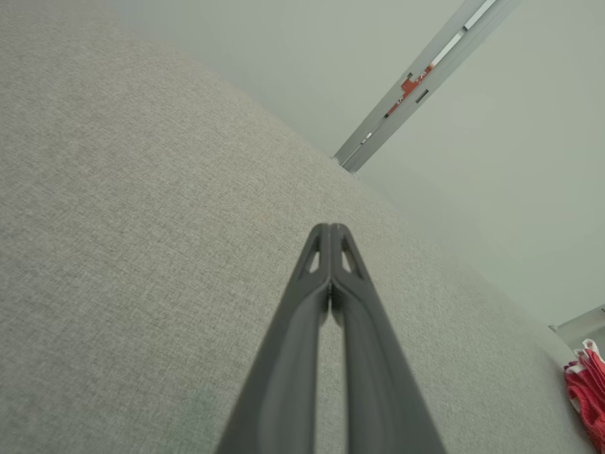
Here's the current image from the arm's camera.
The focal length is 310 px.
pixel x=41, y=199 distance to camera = 0.177 m
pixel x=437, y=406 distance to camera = 0.246 m
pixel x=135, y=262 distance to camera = 0.185 m
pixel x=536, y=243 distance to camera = 0.827 m
